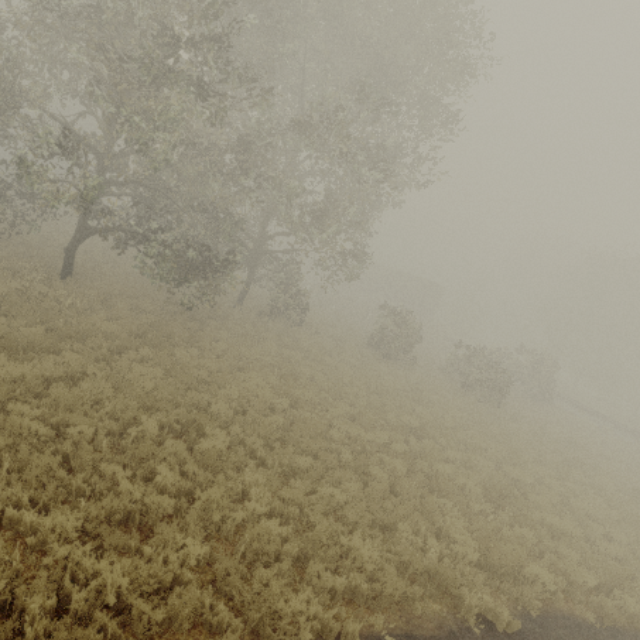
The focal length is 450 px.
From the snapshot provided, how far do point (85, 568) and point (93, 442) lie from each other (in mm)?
3107

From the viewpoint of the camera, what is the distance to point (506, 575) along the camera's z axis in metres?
8.84

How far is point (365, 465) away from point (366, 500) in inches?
53.1

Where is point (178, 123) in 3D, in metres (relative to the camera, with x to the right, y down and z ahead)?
(-4.04, -5.49, 12.79)

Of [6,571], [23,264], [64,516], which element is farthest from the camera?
[23,264]

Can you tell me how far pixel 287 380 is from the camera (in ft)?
47.3

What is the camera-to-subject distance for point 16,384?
8193mm

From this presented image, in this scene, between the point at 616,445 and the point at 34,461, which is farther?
the point at 616,445

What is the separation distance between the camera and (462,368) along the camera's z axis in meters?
28.0

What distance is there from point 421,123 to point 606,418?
77.6 feet

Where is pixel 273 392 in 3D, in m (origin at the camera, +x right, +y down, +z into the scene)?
(-1.40, 2.13, 12.92)

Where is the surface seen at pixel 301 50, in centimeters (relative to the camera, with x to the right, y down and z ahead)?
(-99, -1227, 2173)

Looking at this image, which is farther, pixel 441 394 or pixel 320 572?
pixel 441 394

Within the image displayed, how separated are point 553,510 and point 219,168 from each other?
15974mm

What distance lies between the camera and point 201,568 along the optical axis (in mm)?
6205

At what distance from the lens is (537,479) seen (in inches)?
605

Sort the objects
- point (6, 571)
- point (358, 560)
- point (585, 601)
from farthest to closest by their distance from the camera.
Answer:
point (585, 601), point (358, 560), point (6, 571)

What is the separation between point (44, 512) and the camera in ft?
19.5

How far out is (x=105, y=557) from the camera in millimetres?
5144

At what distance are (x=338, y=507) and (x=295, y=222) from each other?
14.5 metres

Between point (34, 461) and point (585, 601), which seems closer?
point (34, 461)

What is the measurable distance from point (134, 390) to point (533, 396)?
27708mm

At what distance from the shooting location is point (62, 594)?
4.77m
